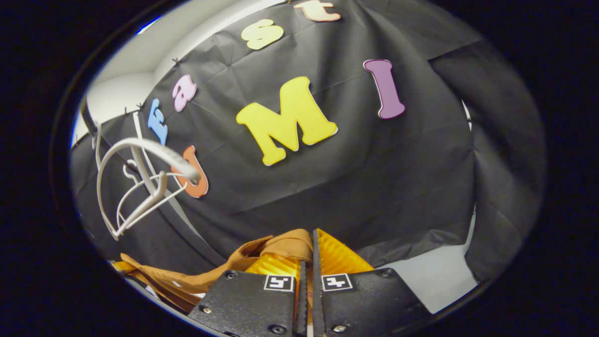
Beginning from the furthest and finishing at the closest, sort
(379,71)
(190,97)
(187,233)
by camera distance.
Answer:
(187,233)
(190,97)
(379,71)

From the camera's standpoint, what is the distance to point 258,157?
0.667m

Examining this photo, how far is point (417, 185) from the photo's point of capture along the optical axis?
0.615 metres

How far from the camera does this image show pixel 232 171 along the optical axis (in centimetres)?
70.6

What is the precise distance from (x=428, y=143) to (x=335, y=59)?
558 mm

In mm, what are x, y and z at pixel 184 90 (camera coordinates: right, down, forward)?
(-660, -491, 624)

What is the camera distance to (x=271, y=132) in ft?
2.036

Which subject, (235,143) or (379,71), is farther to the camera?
(235,143)

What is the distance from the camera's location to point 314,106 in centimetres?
56.7

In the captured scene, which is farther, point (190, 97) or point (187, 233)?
point (187, 233)

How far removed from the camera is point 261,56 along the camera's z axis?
20.97 inches

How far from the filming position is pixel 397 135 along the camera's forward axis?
55.0cm

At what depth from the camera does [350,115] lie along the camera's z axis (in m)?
0.552

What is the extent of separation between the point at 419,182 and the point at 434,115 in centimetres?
35.9

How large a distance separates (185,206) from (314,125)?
957mm

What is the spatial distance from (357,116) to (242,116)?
18.35 inches

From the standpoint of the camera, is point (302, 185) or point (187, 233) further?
point (187, 233)

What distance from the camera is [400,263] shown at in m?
0.786

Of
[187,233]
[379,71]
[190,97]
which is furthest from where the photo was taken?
[187,233]

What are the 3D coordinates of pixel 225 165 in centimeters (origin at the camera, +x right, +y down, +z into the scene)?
(-34.8, -1.4, 70.2)

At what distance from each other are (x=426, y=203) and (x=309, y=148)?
2.330 ft

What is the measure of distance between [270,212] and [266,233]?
6.91 inches

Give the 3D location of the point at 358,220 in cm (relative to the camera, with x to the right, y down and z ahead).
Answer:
(29.4, 29.4, 72.8)
